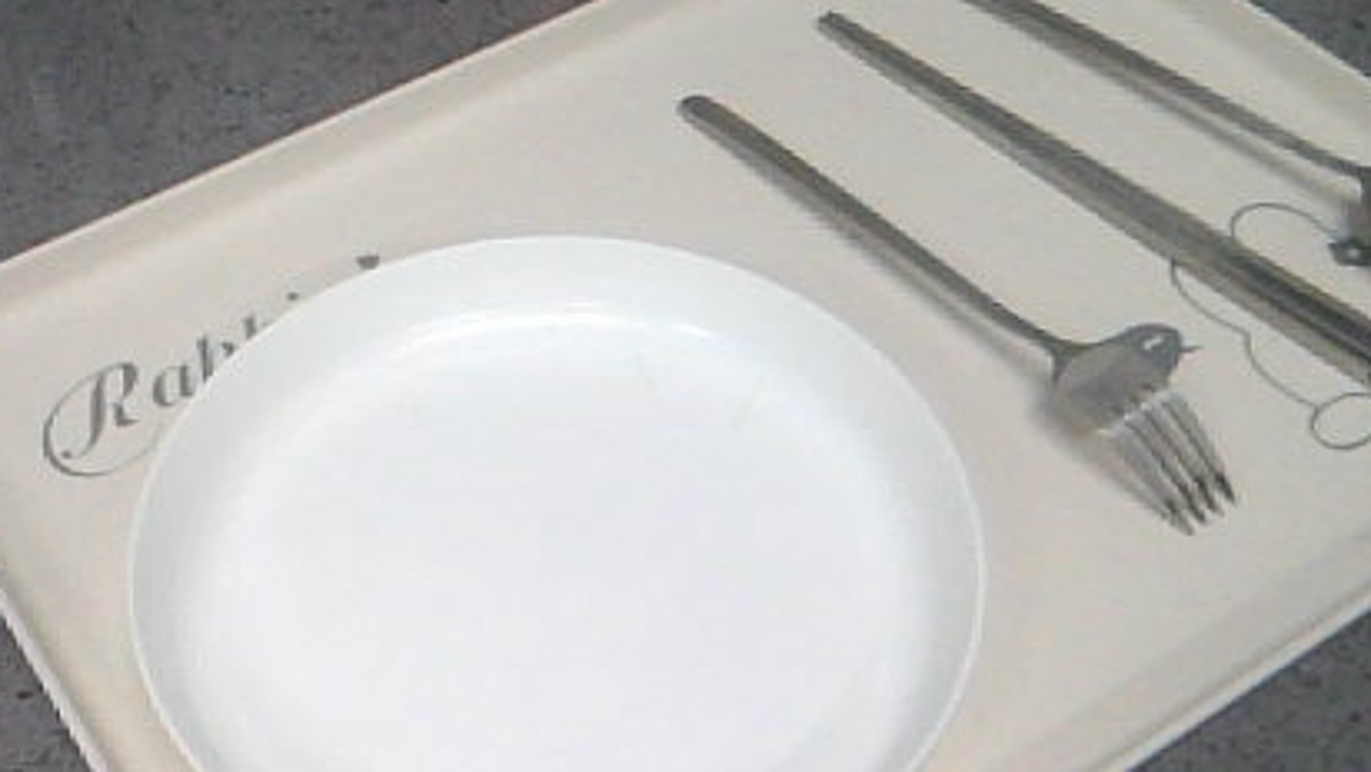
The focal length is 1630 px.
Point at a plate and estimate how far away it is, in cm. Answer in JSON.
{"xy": [550, 554], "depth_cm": 37.1}
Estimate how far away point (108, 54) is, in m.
0.493
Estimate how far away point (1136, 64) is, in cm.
45.8
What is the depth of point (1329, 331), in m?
0.398
